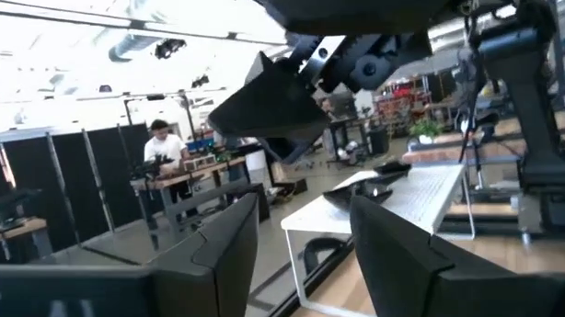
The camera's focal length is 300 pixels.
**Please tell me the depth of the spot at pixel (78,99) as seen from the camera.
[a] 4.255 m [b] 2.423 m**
a

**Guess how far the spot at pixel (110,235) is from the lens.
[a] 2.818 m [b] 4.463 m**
b

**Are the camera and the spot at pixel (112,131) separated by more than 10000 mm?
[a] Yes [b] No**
b

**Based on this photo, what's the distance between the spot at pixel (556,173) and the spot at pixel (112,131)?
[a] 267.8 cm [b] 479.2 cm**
b

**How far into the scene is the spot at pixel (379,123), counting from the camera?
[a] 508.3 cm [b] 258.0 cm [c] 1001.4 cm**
a

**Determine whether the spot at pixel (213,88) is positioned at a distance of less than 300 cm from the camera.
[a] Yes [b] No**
b

